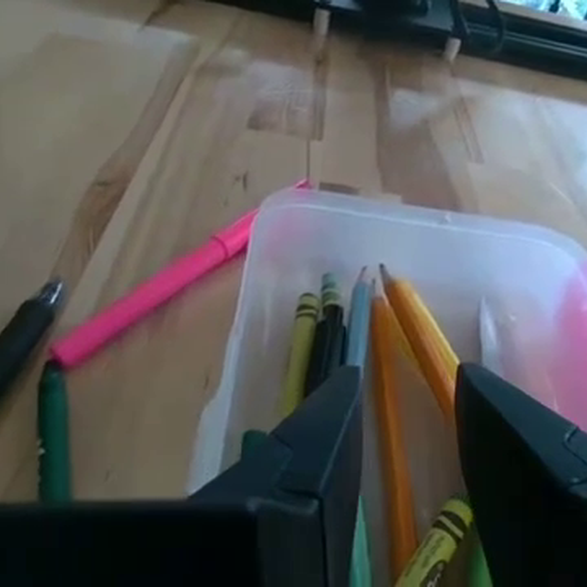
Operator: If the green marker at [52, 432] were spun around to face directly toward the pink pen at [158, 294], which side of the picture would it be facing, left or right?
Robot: right
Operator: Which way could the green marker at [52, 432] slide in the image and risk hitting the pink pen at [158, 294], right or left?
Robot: right
